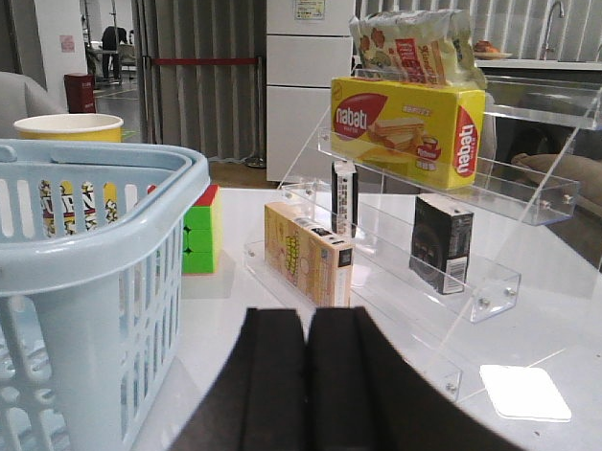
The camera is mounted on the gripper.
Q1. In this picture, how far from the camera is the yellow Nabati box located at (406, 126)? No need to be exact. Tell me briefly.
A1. Somewhere near 469 mm.

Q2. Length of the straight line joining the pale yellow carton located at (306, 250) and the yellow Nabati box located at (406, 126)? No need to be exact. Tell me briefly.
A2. Approximately 163 mm.

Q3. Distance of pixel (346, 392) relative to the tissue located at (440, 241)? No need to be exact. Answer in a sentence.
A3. It's about 320 mm.

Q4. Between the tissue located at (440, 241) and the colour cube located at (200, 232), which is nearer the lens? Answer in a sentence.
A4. The closer one is the tissue.

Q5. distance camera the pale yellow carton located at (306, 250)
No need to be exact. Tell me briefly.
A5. Looks like 504 mm.

